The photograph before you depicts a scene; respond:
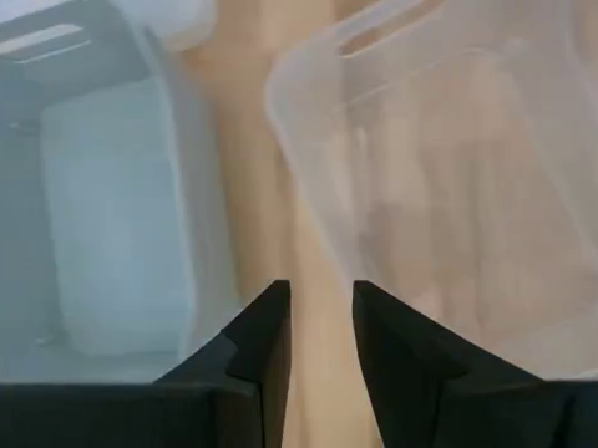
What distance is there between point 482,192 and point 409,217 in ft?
0.150

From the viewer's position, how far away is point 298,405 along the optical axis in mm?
271

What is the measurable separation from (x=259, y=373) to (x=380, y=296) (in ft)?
0.136

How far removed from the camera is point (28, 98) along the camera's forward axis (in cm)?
25.0

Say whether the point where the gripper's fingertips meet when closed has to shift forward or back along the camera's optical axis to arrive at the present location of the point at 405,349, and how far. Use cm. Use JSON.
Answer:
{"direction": "back", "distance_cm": 4.0}

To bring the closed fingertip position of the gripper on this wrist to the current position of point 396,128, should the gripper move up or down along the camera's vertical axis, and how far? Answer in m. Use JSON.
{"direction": "up", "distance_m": 0.080}

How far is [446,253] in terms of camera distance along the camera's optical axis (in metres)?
0.252

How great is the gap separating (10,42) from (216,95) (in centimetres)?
11.9

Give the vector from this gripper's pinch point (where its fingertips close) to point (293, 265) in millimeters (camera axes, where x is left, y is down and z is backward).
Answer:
(11, 8, -161)

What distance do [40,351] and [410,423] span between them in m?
0.258

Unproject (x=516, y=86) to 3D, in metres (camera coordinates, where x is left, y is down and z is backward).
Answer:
(-0.129, -0.082, -0.243)

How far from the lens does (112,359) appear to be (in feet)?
0.900

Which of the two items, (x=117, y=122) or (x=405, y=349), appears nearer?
(x=405, y=349)

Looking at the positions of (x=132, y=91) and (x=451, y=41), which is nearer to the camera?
(x=451, y=41)

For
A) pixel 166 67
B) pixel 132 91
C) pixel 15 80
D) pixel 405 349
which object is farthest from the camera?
pixel 132 91

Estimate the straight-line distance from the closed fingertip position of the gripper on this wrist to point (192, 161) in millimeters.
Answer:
128

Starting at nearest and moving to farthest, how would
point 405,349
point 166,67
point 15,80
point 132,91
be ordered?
point 405,349 < point 166,67 < point 15,80 < point 132,91

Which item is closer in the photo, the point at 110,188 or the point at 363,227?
the point at 363,227

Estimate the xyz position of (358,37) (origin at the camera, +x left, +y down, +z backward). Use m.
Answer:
(-0.038, -0.120, -0.260)

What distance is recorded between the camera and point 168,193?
0.284 meters

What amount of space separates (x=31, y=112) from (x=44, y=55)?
59 mm

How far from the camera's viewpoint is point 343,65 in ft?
0.862

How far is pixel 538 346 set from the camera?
243mm

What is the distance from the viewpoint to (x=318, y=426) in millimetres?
269

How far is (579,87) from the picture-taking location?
23.7 cm

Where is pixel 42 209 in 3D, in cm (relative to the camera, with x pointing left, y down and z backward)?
(17.6, -1.0, -27.0)

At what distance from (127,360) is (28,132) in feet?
0.553
